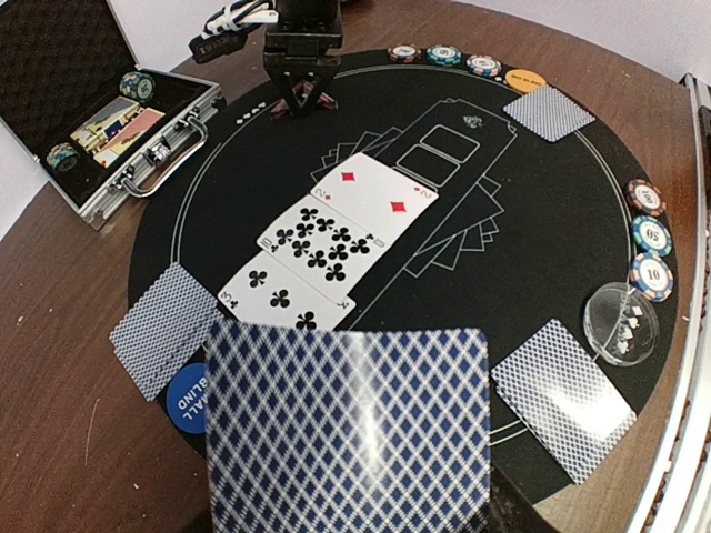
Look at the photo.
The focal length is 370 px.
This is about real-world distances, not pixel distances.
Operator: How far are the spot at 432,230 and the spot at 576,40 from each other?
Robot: Roughly 44.3 centimetres in a straight line.
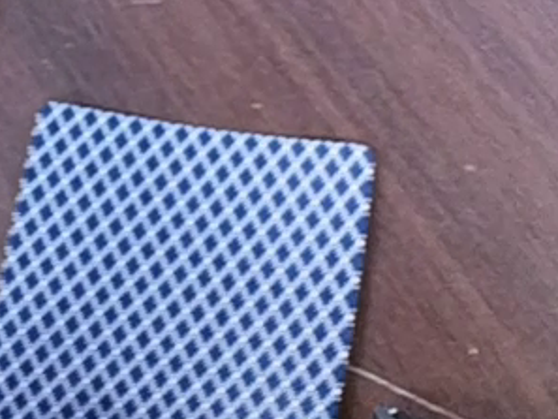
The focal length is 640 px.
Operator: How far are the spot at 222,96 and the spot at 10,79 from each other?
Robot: Roughly 4.3 centimetres in a straight line.
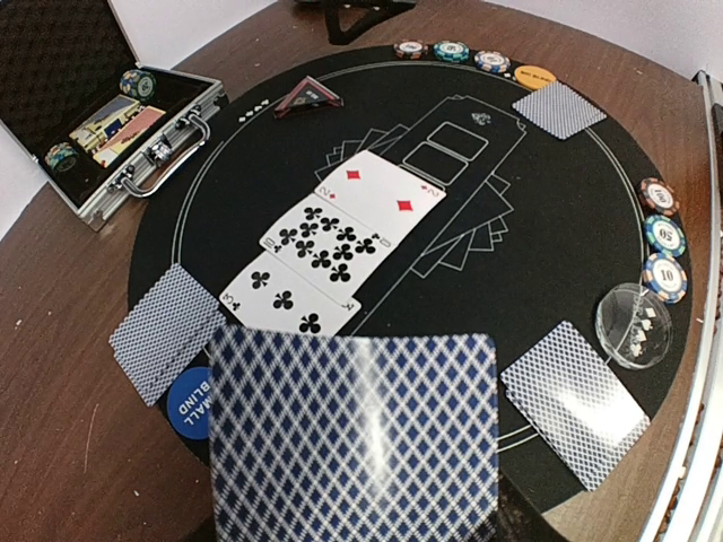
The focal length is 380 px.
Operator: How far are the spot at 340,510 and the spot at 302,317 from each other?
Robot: Roughly 18.6 centimetres in a straight line.
